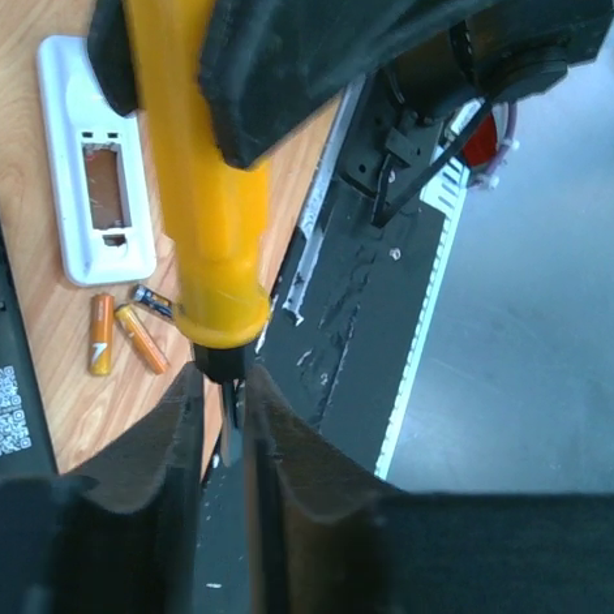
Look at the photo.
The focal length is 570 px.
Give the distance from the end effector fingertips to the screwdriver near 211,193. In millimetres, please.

77 mm

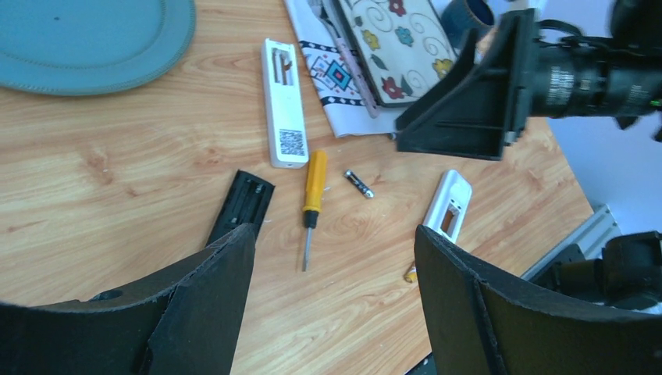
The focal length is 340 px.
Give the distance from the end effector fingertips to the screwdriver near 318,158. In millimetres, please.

220 mm

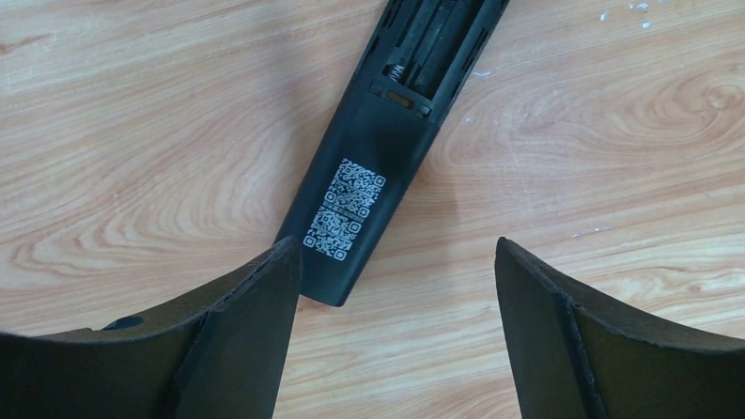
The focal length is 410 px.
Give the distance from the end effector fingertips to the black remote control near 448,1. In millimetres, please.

90 mm

